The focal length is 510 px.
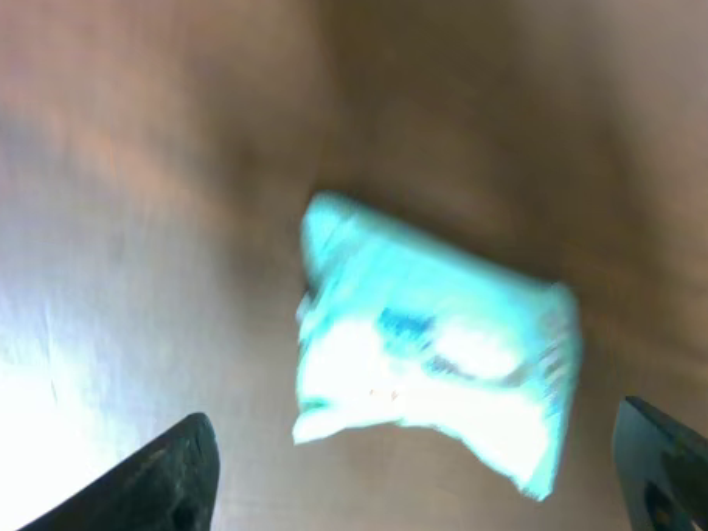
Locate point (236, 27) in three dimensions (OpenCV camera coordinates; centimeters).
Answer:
(-3.8, -7.9, 17.2)

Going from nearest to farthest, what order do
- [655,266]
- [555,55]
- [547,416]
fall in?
[547,416]
[555,55]
[655,266]

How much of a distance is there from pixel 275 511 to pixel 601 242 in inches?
7.15

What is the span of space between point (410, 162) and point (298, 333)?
0.077 meters

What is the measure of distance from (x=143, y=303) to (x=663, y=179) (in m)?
0.238

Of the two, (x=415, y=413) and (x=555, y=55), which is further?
(x=555, y=55)

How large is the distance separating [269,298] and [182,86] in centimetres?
7.6

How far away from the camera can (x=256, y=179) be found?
178 mm

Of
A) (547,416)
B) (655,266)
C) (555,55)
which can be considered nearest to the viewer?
(547,416)

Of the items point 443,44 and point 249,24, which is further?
point 443,44

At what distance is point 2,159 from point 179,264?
56 millimetres

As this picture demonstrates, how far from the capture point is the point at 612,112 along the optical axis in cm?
22.2

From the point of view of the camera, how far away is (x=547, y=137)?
21.2cm

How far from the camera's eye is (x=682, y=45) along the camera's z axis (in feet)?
0.763

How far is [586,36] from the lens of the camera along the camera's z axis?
0.214 metres

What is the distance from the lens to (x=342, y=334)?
0.165 metres

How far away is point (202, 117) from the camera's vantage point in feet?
0.561

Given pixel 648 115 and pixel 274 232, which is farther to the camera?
pixel 648 115

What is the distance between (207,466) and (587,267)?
0.192 m

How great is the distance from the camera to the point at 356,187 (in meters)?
0.189

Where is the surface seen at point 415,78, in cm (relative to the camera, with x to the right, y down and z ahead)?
(2.4, -7.2, 19.2)

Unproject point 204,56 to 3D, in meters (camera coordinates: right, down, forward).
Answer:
(-0.048, -0.068, 0.170)

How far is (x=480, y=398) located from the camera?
17.1cm
